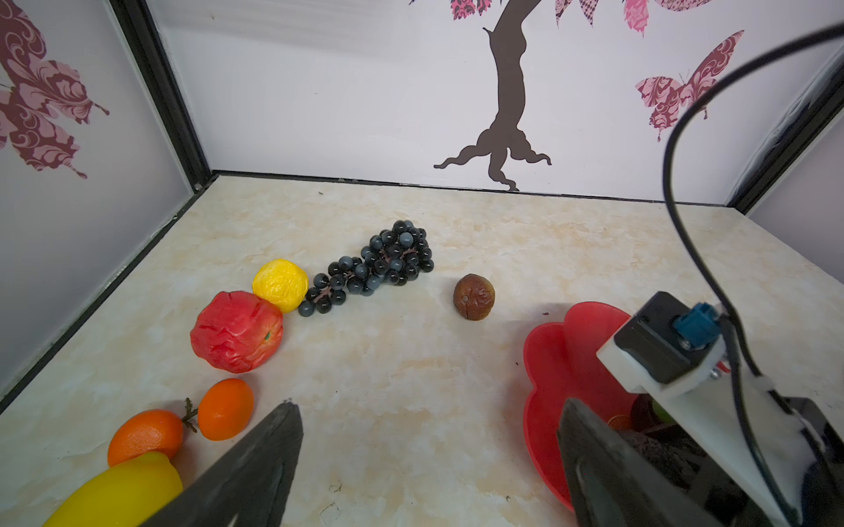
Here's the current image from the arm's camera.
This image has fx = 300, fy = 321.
If someone said the camera shows the brown fig on the gripper's left, would you agree or disagree? Disagree.
Using clock directions with 12 straight ahead, is the red fruit bowl seen at (567, 372) nearer 9 o'clock or 3 o'clock for someone in front of the camera facing it? 9 o'clock.
